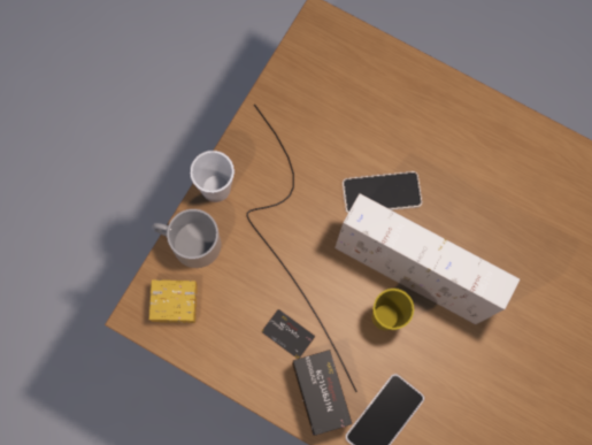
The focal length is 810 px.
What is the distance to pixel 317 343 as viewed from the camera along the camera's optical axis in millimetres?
1474

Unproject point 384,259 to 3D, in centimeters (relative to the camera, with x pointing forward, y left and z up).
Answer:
(140.7, -15.4, -6.4)

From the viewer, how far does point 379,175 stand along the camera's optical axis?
154.8 cm

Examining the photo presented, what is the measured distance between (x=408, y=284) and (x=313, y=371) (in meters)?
0.245

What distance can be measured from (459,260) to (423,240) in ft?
0.214

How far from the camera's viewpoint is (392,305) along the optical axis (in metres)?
1.477

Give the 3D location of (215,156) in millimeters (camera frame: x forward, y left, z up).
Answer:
(1465, 145, 118)

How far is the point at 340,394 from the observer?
138.0 cm

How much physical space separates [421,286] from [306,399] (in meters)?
0.287

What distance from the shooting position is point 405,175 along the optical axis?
1549 millimetres

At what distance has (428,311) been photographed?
1.494 metres

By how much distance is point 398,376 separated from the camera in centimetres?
145.5

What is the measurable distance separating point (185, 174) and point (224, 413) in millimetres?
666

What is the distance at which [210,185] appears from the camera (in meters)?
1.538
